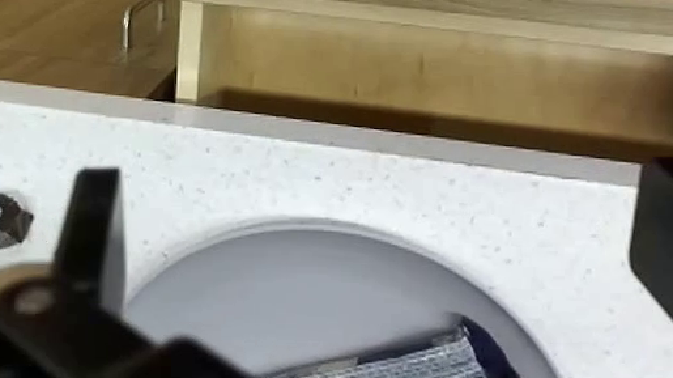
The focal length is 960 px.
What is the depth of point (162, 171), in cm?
50.1
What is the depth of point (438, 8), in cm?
48.0
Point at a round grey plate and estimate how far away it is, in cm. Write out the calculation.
Position in the image: (293, 292)
Edges: (148, 281), (518, 323)
Apparent span = sqrt((518 - 148)**2 + (323 - 281)**2) = 372 px
Real span ~ 19.0 cm
Distance = focal length * real span / apparent span = 960 * 19.0 / 372 = 49.0 cm
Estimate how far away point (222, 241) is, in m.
0.493
